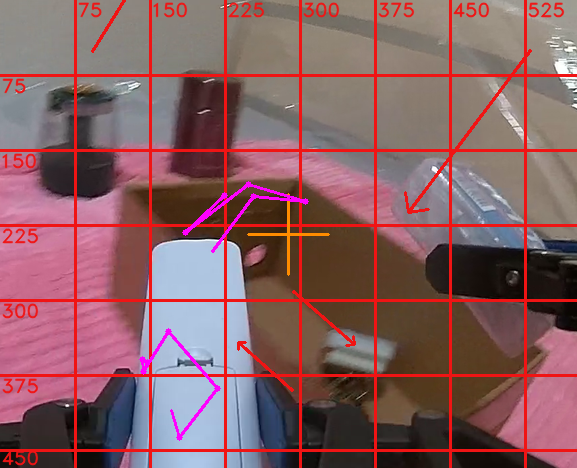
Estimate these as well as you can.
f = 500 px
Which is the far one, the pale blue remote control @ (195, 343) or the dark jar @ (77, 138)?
The dark jar sits farther back.

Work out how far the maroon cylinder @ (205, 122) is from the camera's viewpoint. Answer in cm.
Estimated at 84.3 cm.

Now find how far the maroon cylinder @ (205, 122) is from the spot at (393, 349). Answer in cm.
I'd say 54.8 cm.

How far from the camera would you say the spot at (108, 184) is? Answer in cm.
Its depth is about 74.0 cm.

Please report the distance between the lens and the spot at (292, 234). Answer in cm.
Its depth is about 58.7 cm.

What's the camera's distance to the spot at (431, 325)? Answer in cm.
45.0 cm from the camera.

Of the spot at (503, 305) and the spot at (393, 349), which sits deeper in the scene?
The spot at (393, 349) lies farther out.

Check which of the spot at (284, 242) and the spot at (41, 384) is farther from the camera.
Probably the spot at (284, 242).

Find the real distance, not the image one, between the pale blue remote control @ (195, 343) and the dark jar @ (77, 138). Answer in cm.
Estimated: 62.9 cm.

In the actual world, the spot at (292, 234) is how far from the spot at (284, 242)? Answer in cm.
They're about 1.8 cm apart.

